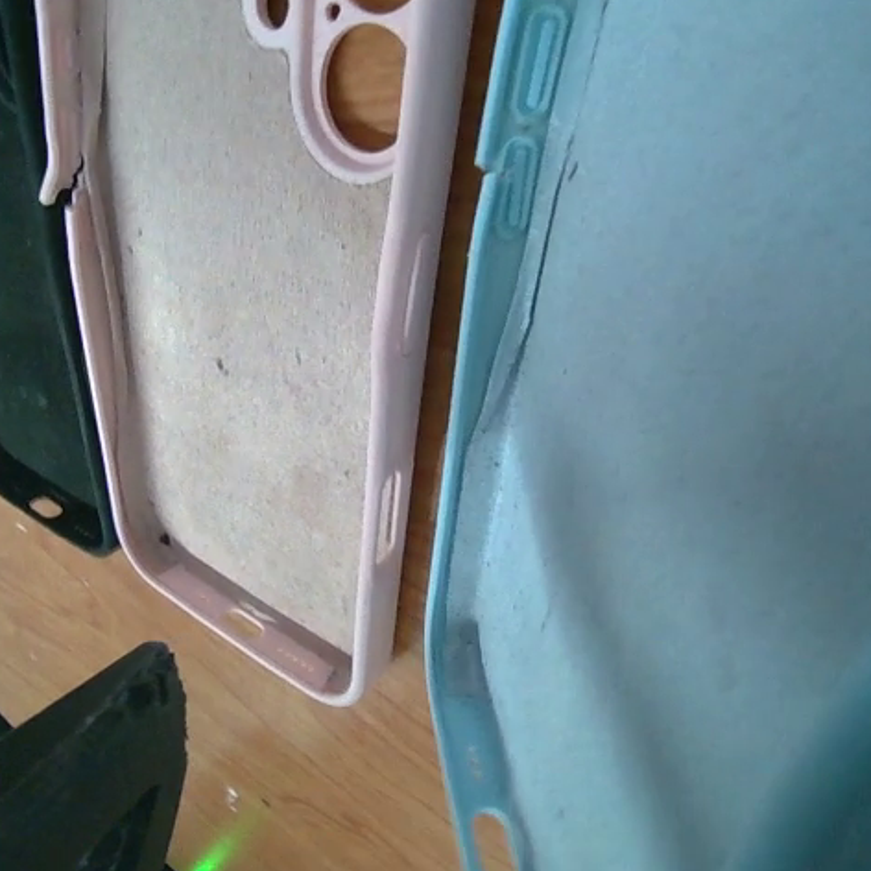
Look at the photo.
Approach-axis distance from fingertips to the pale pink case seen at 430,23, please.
roughly 0.032m
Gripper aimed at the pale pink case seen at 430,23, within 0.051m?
no
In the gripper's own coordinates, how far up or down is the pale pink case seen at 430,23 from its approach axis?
up 0.077m
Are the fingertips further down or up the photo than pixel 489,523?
down
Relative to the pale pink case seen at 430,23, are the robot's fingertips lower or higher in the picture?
lower
